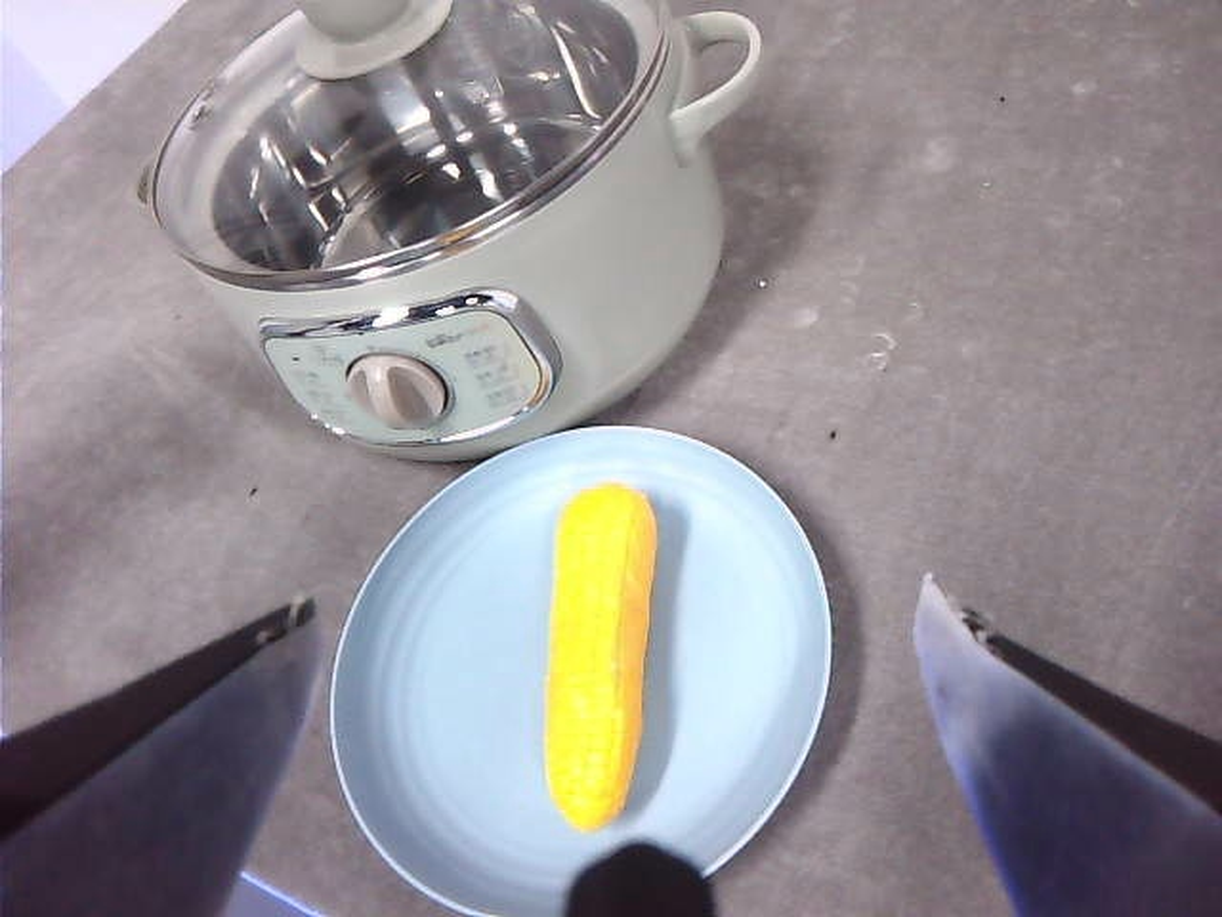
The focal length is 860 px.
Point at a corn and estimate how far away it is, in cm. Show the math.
Position in the image: (598, 650)
Edges: (584, 832), (611, 483)
Apparent span = √((611 - 584)² + (832 - 483)²) = 350 px
True span ≈ 13.1 cm
Distance = focal length × true span / apparent span = 860 × 13.1 / 350 = 32.2 cm
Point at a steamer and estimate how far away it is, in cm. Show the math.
Position in the image: (631, 249)
Edges: (163, 231), (722, 231)
Apparent span = 722 - 163 = 559 px
True span ≈ 24.7 cm
Distance = focal length × true span / apparent span = 860 × 24.7 / 559 = 38.0 cm
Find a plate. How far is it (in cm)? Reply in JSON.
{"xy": [743, 631], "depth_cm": 33.7}
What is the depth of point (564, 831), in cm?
30.9
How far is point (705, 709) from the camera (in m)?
0.323
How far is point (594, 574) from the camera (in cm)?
33.0
